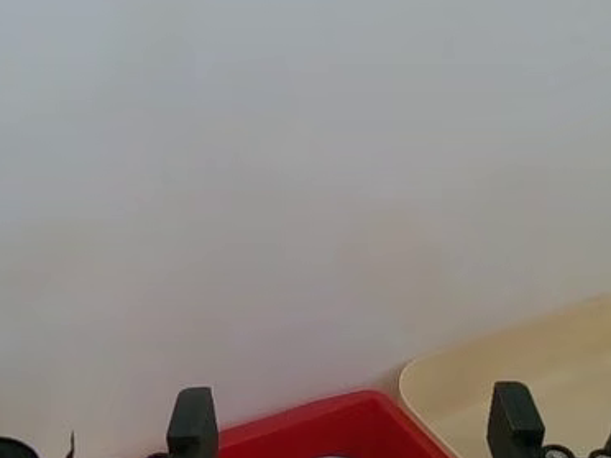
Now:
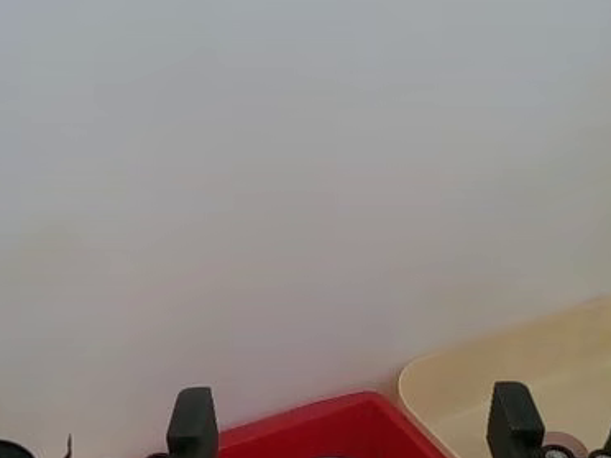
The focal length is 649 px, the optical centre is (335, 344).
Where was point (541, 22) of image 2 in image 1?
[542, 20]
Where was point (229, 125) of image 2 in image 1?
[230, 123]
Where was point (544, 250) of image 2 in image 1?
[545, 249]
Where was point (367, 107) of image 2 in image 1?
[368, 105]
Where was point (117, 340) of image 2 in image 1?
[119, 338]
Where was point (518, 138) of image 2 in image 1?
[519, 137]
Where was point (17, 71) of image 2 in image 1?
[19, 69]
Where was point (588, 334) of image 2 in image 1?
[589, 333]
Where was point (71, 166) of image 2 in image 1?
[73, 164]
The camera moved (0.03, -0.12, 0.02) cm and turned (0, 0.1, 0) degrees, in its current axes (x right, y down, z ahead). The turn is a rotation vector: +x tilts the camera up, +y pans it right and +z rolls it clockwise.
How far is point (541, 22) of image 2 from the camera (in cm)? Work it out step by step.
Match in image 1: (542, 20)
Lens distortion: small
Without the rotation = (542, 20) rotated by (0, -0.1, 0) degrees = (541, 20)
Disparity in y = 20 - 22 = -2 px, too small to triangulate
Depth ≈ 44.0 cm
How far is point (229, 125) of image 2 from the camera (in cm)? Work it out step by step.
Match in image 1: (230, 123)
Lens distortion: small
Without the rotation = (230, 123) rotated by (0, -0.1, 0) degrees = (229, 123)
Disparity in y = 123 - 125 = -2 px, too small to triangulate
Depth ≈ 35.4 cm
